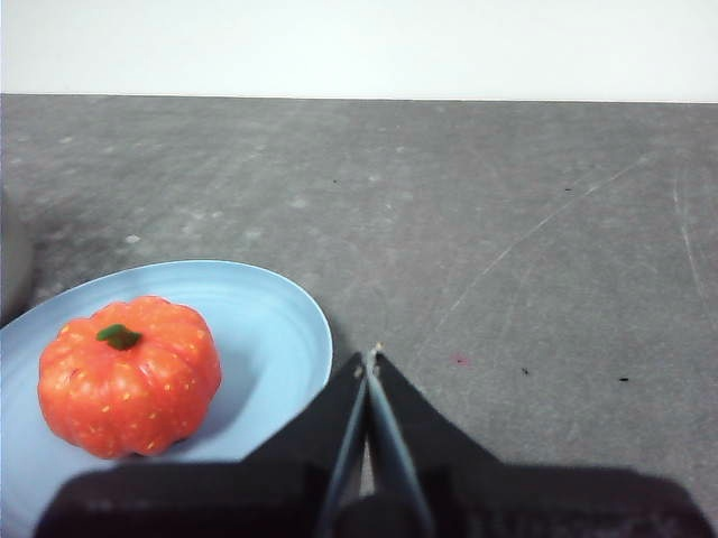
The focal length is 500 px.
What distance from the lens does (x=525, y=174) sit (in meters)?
0.508

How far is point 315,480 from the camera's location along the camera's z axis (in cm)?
6.3

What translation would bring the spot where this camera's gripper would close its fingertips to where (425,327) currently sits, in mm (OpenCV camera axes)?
(37, 13, 189)

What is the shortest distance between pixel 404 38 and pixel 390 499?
715mm

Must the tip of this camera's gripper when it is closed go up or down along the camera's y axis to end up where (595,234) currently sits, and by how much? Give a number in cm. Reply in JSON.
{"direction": "up", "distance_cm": 5.2}

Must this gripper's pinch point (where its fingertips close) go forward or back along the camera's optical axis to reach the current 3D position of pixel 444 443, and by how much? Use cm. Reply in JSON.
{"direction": "back", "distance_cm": 5.0}

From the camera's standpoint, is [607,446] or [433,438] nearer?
[433,438]

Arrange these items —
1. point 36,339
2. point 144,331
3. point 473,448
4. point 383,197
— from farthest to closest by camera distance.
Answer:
point 383,197, point 36,339, point 144,331, point 473,448

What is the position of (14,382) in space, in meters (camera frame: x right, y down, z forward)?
(-0.200, 0.065, 0.286)

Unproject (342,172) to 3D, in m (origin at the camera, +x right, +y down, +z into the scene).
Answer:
(-0.027, -0.101, 0.530)

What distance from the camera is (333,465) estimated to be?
0.255ft

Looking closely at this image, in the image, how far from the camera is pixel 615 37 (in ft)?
2.126

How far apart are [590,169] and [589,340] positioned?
26.3cm

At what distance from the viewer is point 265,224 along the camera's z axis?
441mm

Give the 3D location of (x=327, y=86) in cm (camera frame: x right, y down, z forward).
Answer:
(-6.1, -26.9, 75.4)

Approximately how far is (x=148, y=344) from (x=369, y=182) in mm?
314

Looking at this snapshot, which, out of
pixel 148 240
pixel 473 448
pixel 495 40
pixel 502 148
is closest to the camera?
pixel 473 448

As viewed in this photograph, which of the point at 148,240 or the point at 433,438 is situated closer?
the point at 433,438

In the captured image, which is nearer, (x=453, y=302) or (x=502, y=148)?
(x=453, y=302)

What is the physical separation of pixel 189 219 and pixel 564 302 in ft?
1.052

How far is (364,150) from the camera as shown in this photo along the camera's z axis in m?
0.577

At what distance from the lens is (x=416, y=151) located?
568 millimetres

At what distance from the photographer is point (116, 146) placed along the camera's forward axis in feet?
2.014

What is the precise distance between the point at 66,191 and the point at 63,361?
0.352 m

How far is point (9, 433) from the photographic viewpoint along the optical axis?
0.261 m

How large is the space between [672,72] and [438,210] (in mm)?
441

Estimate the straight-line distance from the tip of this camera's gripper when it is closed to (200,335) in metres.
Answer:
0.139
